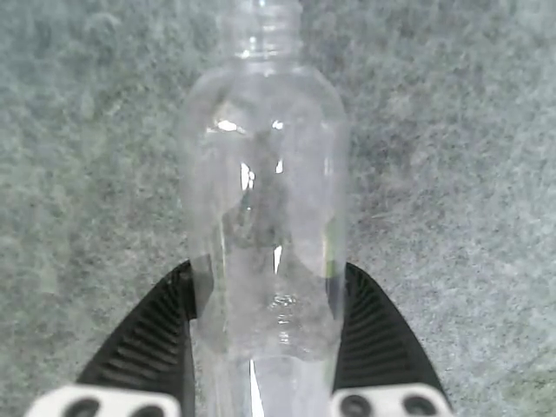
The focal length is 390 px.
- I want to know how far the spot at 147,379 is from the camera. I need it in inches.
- 3.2 in.
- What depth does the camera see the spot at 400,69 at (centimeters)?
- 12.5 cm.
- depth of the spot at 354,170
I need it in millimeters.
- 130 mm.
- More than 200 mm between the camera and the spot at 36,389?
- No.
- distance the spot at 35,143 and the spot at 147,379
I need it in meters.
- 0.078 m.
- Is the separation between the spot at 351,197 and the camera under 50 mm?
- No.
